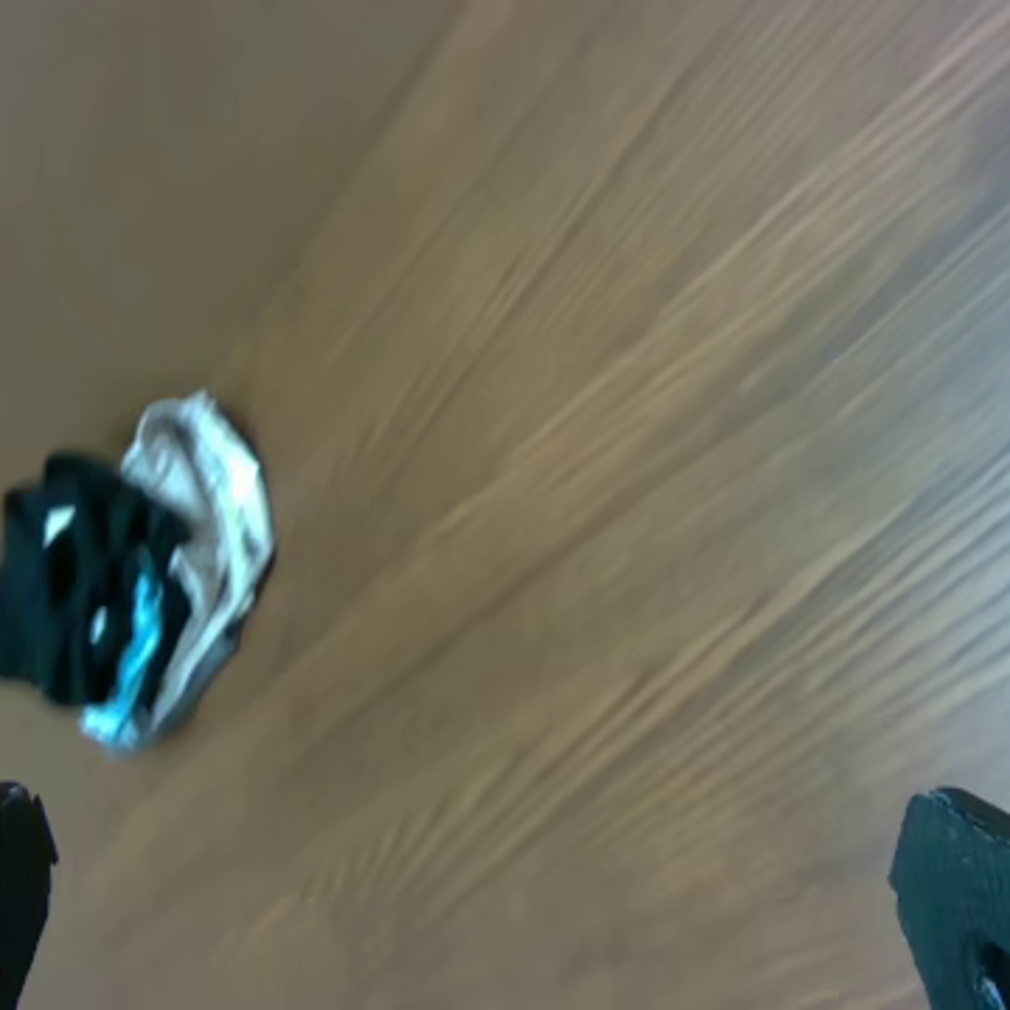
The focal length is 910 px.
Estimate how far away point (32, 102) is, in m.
0.67
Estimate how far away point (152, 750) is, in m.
0.94
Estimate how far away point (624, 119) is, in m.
0.54
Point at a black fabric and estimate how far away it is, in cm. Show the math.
Pixel: (65, 579)
Edges: (16, 678), (117, 474)
Apparent size = sqrt((117 - 16)^2 + (678 - 474)^2) = 228 px
Real size: about 20.5 cm
Distance from the camera = focal length * real size / apparent size = 910 * 20.5 / 228 = 81.8 cm
